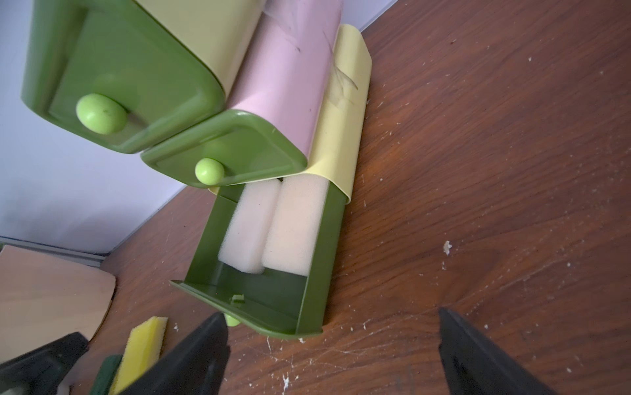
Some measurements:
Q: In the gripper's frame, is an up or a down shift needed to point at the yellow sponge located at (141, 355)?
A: Down
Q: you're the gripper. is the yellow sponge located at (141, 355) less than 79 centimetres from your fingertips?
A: Yes
